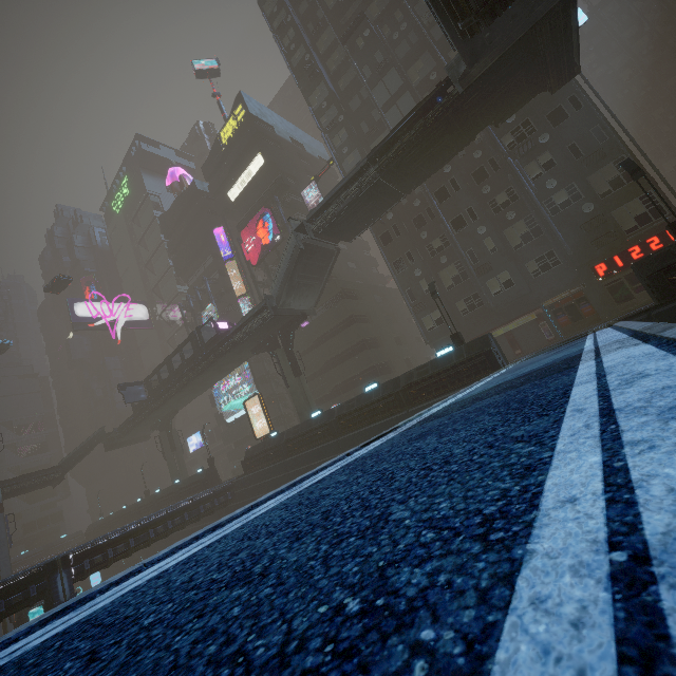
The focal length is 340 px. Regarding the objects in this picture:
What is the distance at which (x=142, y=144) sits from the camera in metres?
71.2

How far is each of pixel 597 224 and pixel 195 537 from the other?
27.6 m

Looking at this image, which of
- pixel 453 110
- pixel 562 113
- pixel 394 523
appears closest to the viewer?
pixel 394 523

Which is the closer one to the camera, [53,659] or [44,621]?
[53,659]

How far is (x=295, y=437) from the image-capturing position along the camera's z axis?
26.8 meters

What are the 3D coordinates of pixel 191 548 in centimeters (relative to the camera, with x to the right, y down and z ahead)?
(-130, 188, 301)

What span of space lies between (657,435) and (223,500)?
3375 centimetres

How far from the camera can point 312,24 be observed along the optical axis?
124 ft

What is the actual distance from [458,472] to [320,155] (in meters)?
60.9

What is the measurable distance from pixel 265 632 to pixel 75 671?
0.98m

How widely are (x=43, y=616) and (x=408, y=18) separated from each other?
43.2 m

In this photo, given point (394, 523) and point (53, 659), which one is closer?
point (394, 523)

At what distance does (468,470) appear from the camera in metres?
1.78

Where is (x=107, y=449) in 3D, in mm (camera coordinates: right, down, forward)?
(-33991, 16412, 49781)

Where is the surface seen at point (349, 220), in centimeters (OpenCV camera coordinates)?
(83, -883, 2533)

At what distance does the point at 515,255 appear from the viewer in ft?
86.9

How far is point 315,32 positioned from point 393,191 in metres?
27.0

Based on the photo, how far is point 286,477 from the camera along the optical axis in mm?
26688

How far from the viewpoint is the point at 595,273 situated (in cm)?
2336

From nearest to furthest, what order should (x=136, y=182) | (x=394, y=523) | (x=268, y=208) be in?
(x=394, y=523), (x=268, y=208), (x=136, y=182)

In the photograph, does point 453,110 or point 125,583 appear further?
point 453,110

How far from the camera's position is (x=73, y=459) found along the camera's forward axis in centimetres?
4350

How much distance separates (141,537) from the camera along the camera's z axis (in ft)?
80.2
